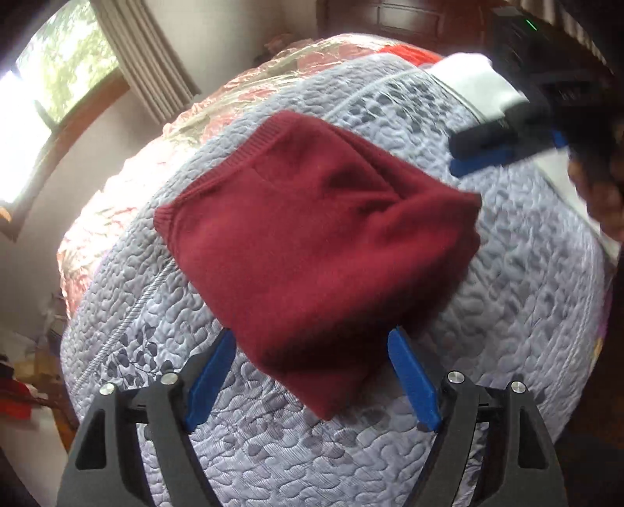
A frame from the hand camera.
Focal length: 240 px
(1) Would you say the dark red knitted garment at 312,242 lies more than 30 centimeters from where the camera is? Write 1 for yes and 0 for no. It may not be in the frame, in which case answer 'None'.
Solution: 0
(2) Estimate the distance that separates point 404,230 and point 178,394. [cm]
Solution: 18.7
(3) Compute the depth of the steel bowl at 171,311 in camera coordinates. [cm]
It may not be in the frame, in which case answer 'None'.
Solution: None
